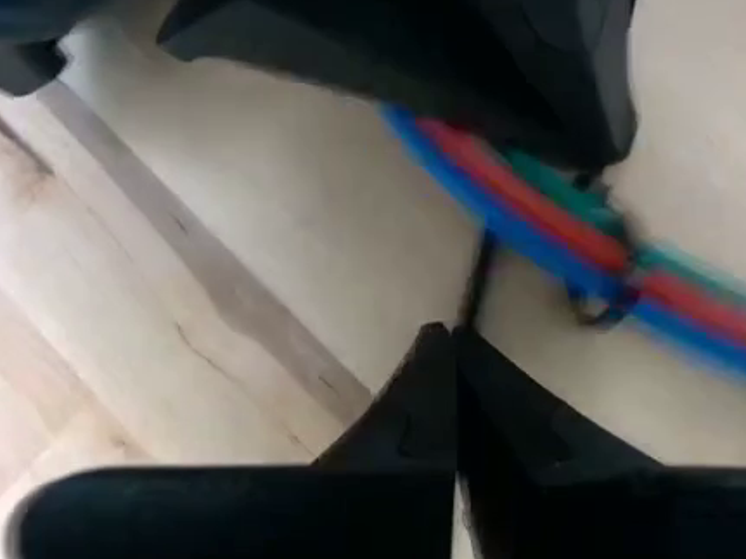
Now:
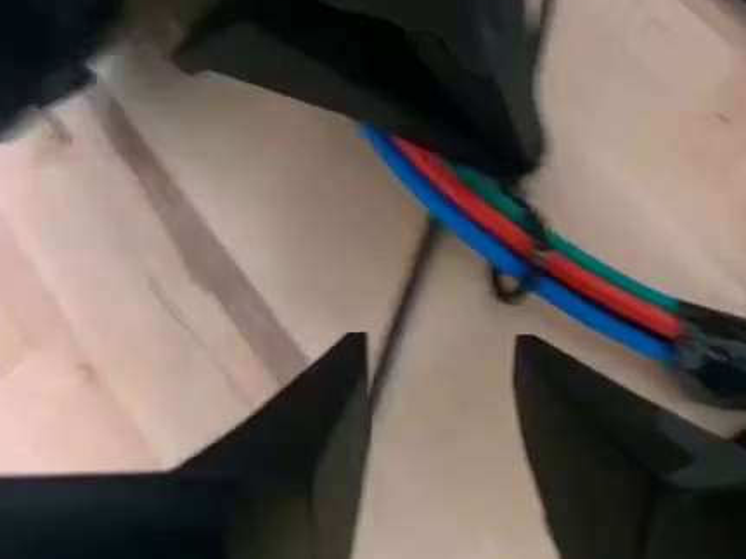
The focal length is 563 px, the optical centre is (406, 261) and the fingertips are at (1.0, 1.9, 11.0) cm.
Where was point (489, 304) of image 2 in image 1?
[567, 331]
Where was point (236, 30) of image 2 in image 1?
[234, 9]
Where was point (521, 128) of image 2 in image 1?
[611, 108]
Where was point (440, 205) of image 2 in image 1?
[498, 213]
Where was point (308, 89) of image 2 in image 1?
[331, 70]
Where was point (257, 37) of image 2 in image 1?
[263, 15]
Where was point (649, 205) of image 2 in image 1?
out of view
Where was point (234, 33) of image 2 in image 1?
[232, 12]
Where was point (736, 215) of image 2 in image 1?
out of view
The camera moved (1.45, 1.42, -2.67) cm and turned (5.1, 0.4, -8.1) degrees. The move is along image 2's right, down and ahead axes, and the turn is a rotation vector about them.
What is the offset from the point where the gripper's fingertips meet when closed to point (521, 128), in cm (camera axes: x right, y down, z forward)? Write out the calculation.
Match in image 1: (611, 108)
Lens distortion: small
Corrected for the turn = (611, 108) rotated by (-5.1, -0.4, 8.1) degrees = (619, 190)
Parallax in x = 619 − 521 = 98 px
Pixels from centre = 619 − 406 = 213 px
Depth = (focal length × move right − pixels from centre × move ahead) / parallax = (563 × 1.45 − 213 × (-2.67)) / 98 = (816.35 − (-568.71)) / 98 = 1385.06 / 98 = 14.1 cm
Right of the camera = (x − centre x) × depth / focal length = (521 − 406) × 14.1 / 563 = 2.9 cm
Down from the camera = (y − centre y) × depth / focal length = (128 − 261) × 14.1 / 563 = -3.3 cm
From the fingertips = (right, down, depth) − fingertips = (2.9, -3.3, 14.1) − (1.0, 1.9, 11.0) = (1.9, -5.2, 3.1) cm
Between the fingers? no
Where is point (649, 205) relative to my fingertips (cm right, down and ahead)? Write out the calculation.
Match in image 1: out of view, so can't triangulate
Depth by eye ≈ 14.1 cm
Right of the camera = (x − centre x) × depth / focal length = (649 − 406) × 14.1 / 563 = 6.1 cm
Down from the camera = (y − centre y) × depth / focal length = (205 − 261) × 14.1 / 563 = -1.4 cm
From the fingertips = (right, down, depth) − fingertips = (6.1, -1.4, 14.1) − (1.0, 1.9, 11.0) = (5.1, -3.3, 3.1) cm
Between the fingers? no
